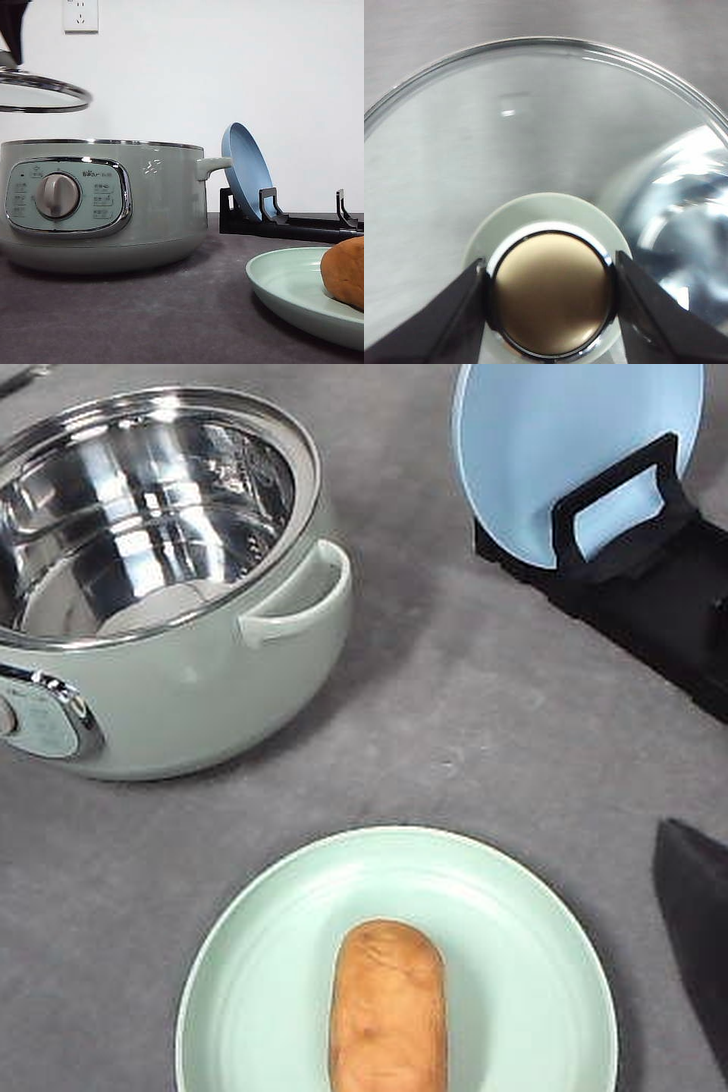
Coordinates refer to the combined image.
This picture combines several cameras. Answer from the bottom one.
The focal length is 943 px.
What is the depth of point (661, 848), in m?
0.127
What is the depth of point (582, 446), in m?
0.631
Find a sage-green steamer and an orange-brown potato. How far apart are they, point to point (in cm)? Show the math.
Sage-green steamer: at (196, 675), depth ≈ 50.0 cm
Orange-brown potato: at (385, 1019), depth ≈ 40.5 cm
Difference in the image plane ≈ 17.0 cm
Depth difference = 50.0 − 40.5 = 9.5 cm
Straight-line distance = √(difference in the image plane² + depth difference²) = √(17.0² + 9.5²) = 19.5 cm
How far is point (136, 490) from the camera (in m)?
0.634
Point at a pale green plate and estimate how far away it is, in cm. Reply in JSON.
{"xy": [275, 983], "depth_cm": 47.1}
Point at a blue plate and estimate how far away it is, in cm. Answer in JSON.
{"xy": [582, 390], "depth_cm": 62.0}
